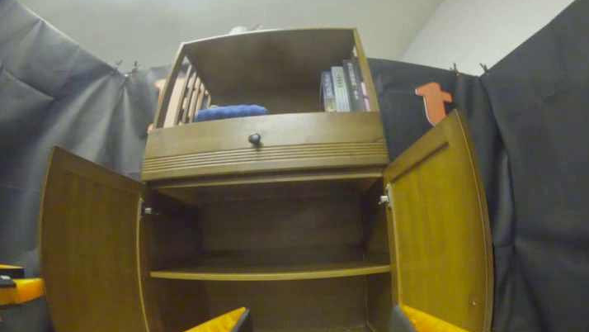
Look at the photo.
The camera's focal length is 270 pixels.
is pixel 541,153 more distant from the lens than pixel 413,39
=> No.
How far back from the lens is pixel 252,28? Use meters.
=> The camera is 0.855 meters from pixel 252,28.
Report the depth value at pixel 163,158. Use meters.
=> Close to 0.548 meters.
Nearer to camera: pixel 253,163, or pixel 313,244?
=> Pixel 253,163 is closer to the camera.
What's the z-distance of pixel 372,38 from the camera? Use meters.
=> That's 2.289 meters.
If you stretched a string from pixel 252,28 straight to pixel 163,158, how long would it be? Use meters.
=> It comes to 0.647 meters.
